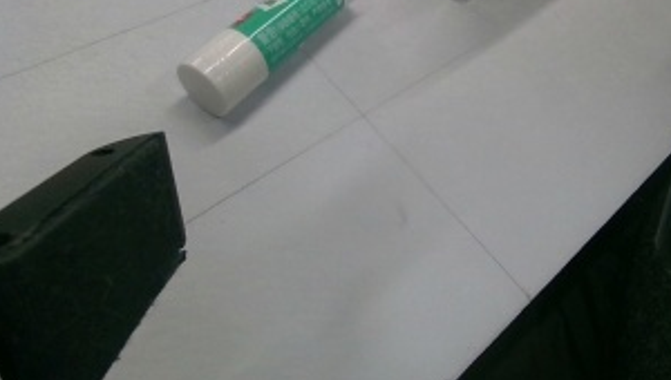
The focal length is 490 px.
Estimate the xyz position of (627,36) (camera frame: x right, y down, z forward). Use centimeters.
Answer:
(17.4, -9.2, 27.2)

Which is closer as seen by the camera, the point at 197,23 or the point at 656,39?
the point at 197,23

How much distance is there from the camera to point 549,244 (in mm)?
203

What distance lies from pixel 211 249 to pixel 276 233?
24 mm

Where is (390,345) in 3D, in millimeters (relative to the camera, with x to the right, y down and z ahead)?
(20, 57, 175)

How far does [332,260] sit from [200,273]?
4.8cm

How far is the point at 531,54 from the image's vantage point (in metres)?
0.254

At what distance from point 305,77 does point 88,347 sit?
0.175 meters

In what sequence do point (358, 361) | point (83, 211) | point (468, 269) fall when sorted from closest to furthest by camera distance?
point (83, 211), point (358, 361), point (468, 269)

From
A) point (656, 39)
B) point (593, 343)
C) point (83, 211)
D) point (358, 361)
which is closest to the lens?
point (83, 211)

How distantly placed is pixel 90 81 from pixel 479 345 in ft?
0.618

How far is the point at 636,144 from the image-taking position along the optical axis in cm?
23.6

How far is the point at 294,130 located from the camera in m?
0.212

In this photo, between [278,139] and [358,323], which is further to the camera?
[278,139]

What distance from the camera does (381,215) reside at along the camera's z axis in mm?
199

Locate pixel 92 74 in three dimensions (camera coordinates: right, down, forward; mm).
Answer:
(-99, -47, 211)

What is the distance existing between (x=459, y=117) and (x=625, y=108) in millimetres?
99

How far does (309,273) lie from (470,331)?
0.215 feet

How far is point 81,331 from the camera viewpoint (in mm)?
67

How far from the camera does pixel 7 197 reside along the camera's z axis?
183 mm

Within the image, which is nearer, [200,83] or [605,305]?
[200,83]

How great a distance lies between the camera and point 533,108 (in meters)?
0.237

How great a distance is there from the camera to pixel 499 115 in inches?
9.13
